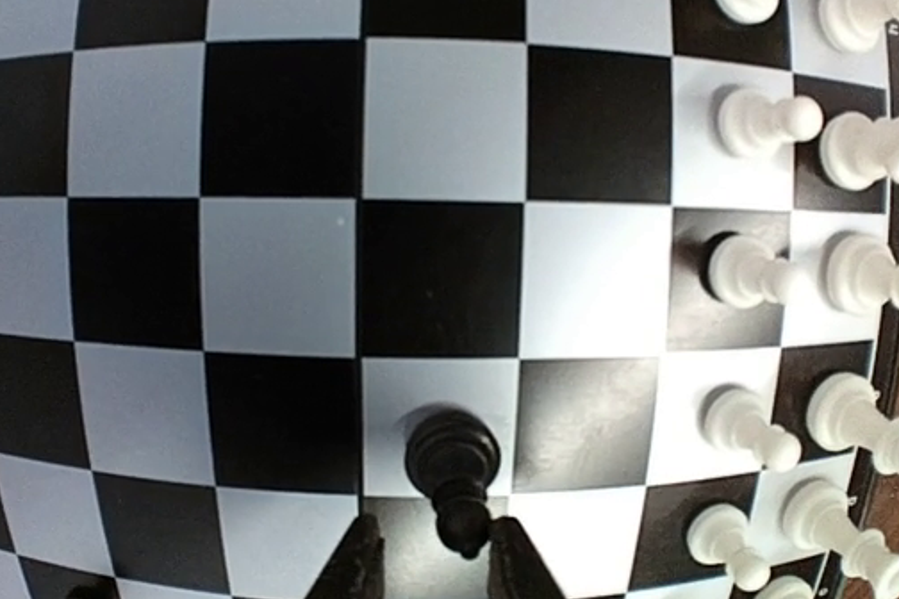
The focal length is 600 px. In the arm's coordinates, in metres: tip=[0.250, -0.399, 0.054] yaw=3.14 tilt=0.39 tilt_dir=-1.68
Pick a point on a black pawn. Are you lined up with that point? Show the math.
Black pawn: pixel (453, 450)
Going straight down, the gripper lands at: (437, 542)
Offset right in the picture: about 0.004 m
Offset up in the picture: about 0.011 m
Picture right, in the arm's axes = (cos(yaw), sin(yaw)) = (cos(3.14), sin(3.14)) = (-1.000, 0.002)
Picture up, in the arm's axes = (-sin(yaw), cos(yaw)) = (-0.002, -1.000)
Move = offset right * picture right + offset up * picture up = 0.004 * (-1.000, 0.002) + 0.011 * (-0.002, -1.000) = (-0.004, -0.011) m
New position = tip + move = (0.250, -0.399) + (-0.004, -0.011) = (0.246, -0.410) m
Distance to move = sqrt((-0.004)^2 + (-0.011)^2) = 0.012 m
Lined up (within 0.02 m)? 0.012 < 0.02, so yes
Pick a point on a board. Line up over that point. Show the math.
Board: pixel (270, 152)
Going straight down, the gripper lands at: (437, 542)
Offset right in the picture: about -0.032 m
Offset up in the picture: about 0.068 m
Picture right, in the arm's axes = (cos(yaw), sin(yaw)) = (cos(3.14), sin(3.14)) = (-1.000, 0.002)
Picture up, in the arm's axes = (-sin(yaw), cos(yaw)) = (-0.002, -1.000)
Move = offset right * picture right + offset up * picture up = -0.032 * (-1.000, 0.002) + 0.068 * (-0.002, -1.000) = (0.032, -0.068) m
New position = tip + move = (0.250, -0.399) + (0.032, -0.068) = (0.282, -0.467) m
Distance to move = sqrt(0.032^2 + (-0.068)^2) = 0.075 m
Already lined up (within 0.02 m)? 0.075 >= 0.02, so no
